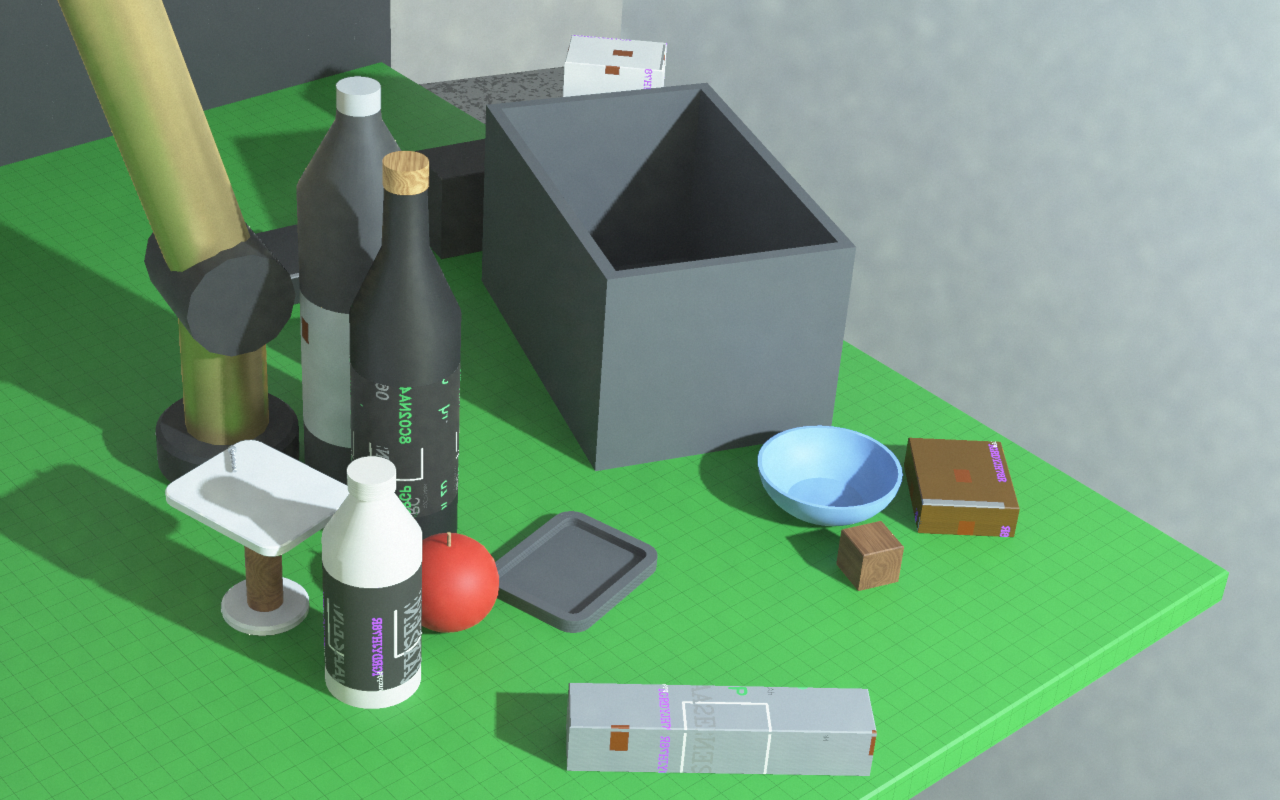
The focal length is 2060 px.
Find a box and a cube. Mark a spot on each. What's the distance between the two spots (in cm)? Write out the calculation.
Box: at (719, 729), depth ≈ 129.4 cm
Cube: at (869, 555), depth ≈ 146.4 cm
Gap across the image ≈ 14.9 cm
Depth gap = 146.4 - 129.4 = 17.0 cm
Distance = sqrt(gap across the image^2 + depth gap^2) = sqrt(14.9^2 + 17.0^2) = 22.6 cm
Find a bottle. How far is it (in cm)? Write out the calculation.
Pixel: (372, 591)
Opposite edges: (323, 582), (421, 582)
Size in pixels = 421 - 323 = 98 px
True size ≈ 6.2 cm
Depth = focal length * true size / size in pixels = 2060 * 6.2 / 98 = 130.3 cm
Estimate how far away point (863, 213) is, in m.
2.22
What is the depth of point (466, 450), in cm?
159.6
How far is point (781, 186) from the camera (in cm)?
164.5
